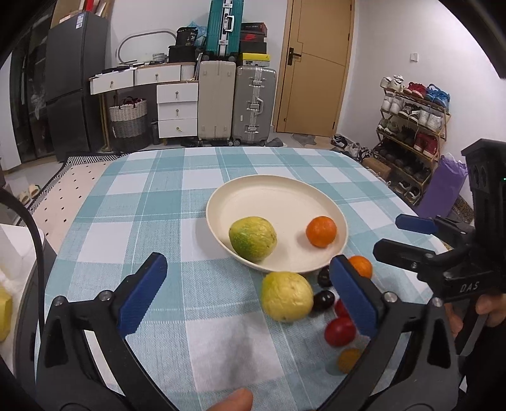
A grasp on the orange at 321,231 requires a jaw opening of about 48 mm.
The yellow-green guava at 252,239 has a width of 60 mm.
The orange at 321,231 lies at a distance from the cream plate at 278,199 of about 123 mm.
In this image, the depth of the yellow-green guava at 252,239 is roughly 226 mm.
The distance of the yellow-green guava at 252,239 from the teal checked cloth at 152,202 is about 217 mm.
